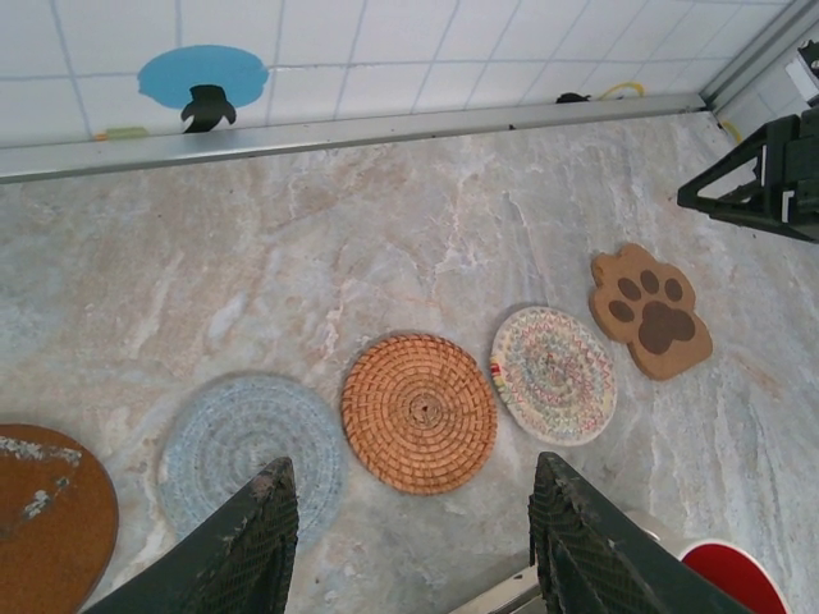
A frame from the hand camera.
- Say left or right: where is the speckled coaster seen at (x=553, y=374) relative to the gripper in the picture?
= right
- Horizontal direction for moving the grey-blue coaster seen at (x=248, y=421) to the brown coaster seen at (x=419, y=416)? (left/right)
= right
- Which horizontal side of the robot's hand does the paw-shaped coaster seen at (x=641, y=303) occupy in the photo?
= right
